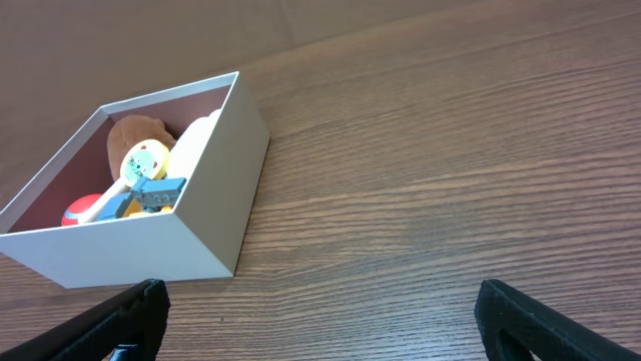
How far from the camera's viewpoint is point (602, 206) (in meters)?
0.230

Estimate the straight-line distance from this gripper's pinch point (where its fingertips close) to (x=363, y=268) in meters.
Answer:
0.163

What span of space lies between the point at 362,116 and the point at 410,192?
13.2 cm

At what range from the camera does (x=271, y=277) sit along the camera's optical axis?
268 mm

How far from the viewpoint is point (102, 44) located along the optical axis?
0.594 meters

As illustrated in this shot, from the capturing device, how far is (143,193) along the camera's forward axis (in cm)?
26.2

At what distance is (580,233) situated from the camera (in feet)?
0.729

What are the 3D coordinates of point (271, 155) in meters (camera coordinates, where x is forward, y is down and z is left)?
(0.383, -0.027, 0.054)

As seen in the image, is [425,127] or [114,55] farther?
[114,55]

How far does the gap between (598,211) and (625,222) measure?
15 millimetres

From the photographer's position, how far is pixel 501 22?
1.458 feet

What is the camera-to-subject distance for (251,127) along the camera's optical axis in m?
0.357

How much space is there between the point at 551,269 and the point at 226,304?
23.7 cm

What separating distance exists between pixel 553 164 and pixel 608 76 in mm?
137

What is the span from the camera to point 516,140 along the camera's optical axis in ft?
0.964

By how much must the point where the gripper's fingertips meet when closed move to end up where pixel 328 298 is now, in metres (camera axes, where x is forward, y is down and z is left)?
(0.147, 0.054, -0.008)

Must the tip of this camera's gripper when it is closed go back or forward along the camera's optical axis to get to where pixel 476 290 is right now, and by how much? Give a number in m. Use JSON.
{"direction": "forward", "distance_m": 0.121}

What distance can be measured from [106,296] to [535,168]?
399 millimetres

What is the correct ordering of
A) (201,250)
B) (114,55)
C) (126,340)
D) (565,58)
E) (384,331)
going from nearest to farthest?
(126,340), (384,331), (201,250), (565,58), (114,55)

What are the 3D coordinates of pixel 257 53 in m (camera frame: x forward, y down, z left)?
(0.599, -0.232, 0.110)

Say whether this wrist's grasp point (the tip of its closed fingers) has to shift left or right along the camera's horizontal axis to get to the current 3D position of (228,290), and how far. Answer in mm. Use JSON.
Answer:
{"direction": "left", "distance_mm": 74}

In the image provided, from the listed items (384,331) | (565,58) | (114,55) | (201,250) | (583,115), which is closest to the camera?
(384,331)

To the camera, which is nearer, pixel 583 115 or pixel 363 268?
pixel 363 268

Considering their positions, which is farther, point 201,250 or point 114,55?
point 114,55

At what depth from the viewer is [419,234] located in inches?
10.12

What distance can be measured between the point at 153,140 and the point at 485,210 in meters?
0.305

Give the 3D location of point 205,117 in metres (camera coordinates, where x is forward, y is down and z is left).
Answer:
(0.377, -0.071, 0.130)
